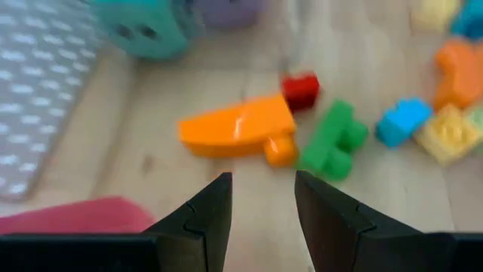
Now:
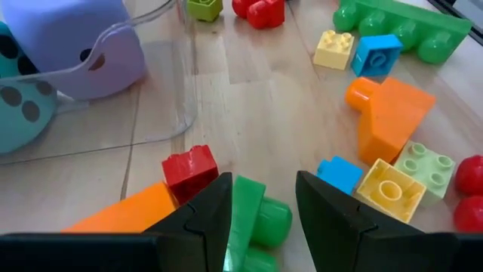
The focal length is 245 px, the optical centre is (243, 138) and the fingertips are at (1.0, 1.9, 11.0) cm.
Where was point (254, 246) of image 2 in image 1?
[338, 147]
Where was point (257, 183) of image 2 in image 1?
[347, 107]
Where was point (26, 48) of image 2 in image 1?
out of view
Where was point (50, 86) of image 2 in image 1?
[190, 10]
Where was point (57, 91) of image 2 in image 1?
[196, 15]
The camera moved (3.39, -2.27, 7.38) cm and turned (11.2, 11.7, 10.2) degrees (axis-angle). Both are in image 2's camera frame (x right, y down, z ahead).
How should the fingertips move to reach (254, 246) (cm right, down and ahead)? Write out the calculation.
Match in image 1: (338, 147)
Lens distortion: small
With the camera's turn undone = (338, 147) rotated by (-11.2, -11.7, -10.2) degrees = (290, 182)
Disparity in y = 182 - 246 = -64 px
Pixels from centre = 182 - 138 = 44 px
Depth = (focal length * move down - pixels from centre * move ahead) / disparity = (245 * (-2.27) - 44 * 7.38) / (-64) = (-556.15 - 324.72) / (-64) = -880.87 / (-64) = 13.8 cm
Right of the camera = (x - centre x) * depth / focal length = (254 - 243) * 13.8 / 245 = 0.6 cm
Down from the camera = (y - centre y) * depth / focal length = (246 - 138) * 13.8 / 245 = 6.1 cm
Offset = (right, down, depth) - fingertips = (0.6, 6.1, 13.8) - (1.0, 1.9, 11.0) = (-0.4, 4.2, 2.8) cm
Is that point where the fingertips would close? no
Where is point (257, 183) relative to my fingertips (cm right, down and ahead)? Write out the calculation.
Match in image 1: (347, 107)
Lens distortion: small
With the camera's turn undone = (347, 107) rotated by (-11.2, -11.7, -10.2) degrees = (289, 143)
Disparity in y = 143 - 183 = -40 px
Pixels from centre = 143 - 138 = 5 px
Depth = (focal length * move down - pixels from centre * move ahead) / disparity = (245 * (-2.27) - 5 * 7.38) / (-40) = (-556.15 - 36.9) / (-40) = -593.05 / (-40) = 14.8 cm
Right of the camera = (x - centre x) * depth / focal length = (257 - 243) * 14.8 / 245 = 0.8 cm
Down from the camera = (y - centre y) * depth / focal length = (183 - 138) * 14.8 / 245 = 2.7 cm
Offset = (right, down, depth) - fingertips = (0.8, 2.7, 14.8) - (1.0, 1.9, 11.0) = (-0.2, 0.8, 3.8) cm
Is that point where the fingertips would close? no
